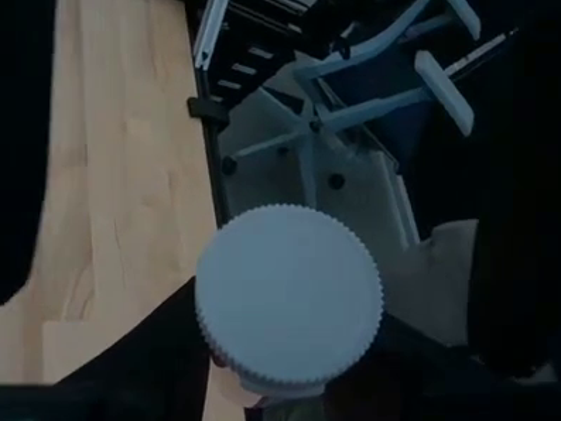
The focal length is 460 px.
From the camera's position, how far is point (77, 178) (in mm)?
426

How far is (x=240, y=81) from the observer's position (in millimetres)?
815

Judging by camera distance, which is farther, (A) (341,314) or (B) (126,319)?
(B) (126,319)

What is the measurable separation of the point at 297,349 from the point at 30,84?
54 mm

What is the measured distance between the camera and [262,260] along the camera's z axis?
0.07 meters

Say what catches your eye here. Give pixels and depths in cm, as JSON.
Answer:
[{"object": "cap", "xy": [290, 298], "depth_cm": 7.0}]

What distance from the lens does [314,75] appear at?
1.48 metres

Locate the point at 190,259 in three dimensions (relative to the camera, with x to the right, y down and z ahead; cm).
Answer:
(-9.7, 5.2, 48.1)

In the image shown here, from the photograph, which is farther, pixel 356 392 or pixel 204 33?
pixel 204 33

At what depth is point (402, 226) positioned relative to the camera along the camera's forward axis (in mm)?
2491

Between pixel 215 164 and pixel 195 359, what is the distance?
0.49 m

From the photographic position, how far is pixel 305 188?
6.657ft

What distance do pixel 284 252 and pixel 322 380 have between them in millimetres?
20

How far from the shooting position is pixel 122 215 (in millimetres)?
446

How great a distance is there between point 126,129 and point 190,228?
0.424 feet

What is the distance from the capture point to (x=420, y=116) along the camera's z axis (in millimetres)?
1577

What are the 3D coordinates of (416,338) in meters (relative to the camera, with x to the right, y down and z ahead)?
(0.022, 0.021, 0.076)

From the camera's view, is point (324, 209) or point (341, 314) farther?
point (324, 209)
